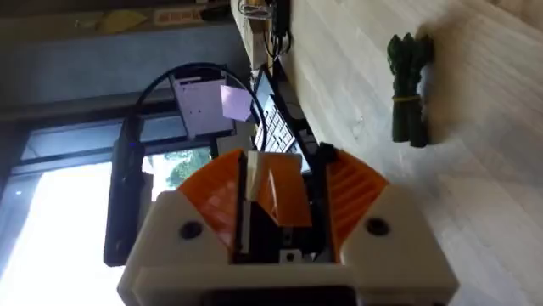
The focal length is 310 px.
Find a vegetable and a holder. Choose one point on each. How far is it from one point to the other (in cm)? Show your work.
Vegetable: pixel (407, 85), depth ~ 28.2 cm
Holder: pixel (273, 182), depth ~ 19.4 cm
Offset in the image plane ~ 14.4 cm
Depth offset = 28.2 - 19.4 = 8.8 cm
Total distance = sqrt(offset in the image plane**2 + depth offset**2) = sqrt(14.4**2 + 8.8**2) = 16.9 cm
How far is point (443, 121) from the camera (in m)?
0.269
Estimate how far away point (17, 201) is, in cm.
343.8
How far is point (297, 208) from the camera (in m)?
0.183
